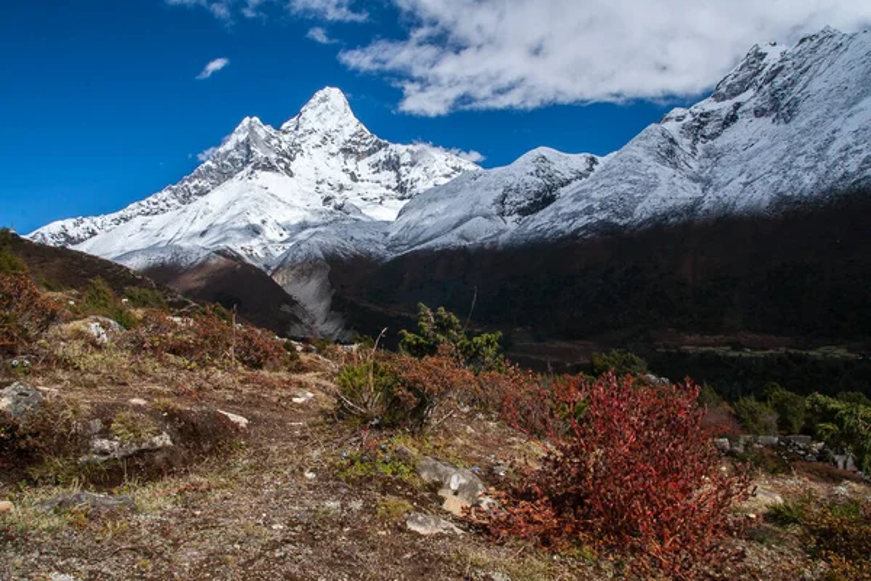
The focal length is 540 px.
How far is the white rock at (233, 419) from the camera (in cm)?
680.9
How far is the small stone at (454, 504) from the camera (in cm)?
530.5
